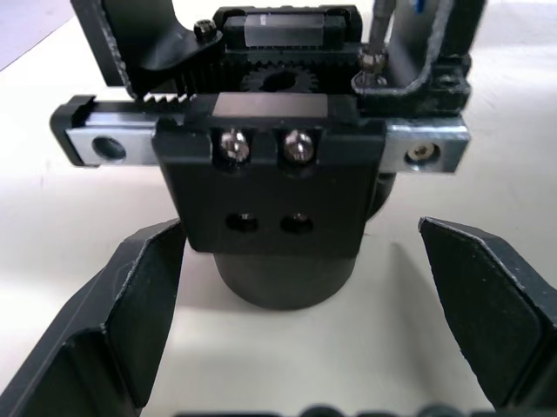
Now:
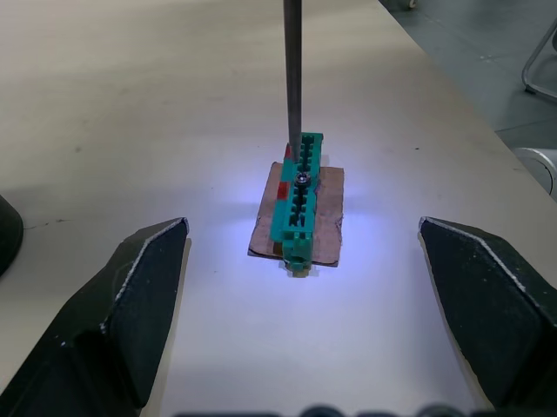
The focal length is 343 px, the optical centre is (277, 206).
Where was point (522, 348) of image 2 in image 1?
on the gripper
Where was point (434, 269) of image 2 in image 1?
on the gripper
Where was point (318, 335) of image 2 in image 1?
out of view
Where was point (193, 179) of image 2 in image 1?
[492, 206]
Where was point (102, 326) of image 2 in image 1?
on the gripper
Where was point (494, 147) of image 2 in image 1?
out of view
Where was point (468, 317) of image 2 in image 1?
on the gripper
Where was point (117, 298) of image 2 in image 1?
on the gripper
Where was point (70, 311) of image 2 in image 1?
on the gripper
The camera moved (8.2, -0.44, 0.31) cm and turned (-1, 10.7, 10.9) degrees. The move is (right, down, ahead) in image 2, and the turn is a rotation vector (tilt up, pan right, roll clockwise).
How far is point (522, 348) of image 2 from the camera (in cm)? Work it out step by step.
Same point in image 1: it moves with the camera, so can't triangulate
Depth ≈ 6.0 cm
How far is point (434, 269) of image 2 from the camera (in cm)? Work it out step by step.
Same point in image 1: it moves with the camera, so can't triangulate
Depth ≈ 8.8 cm
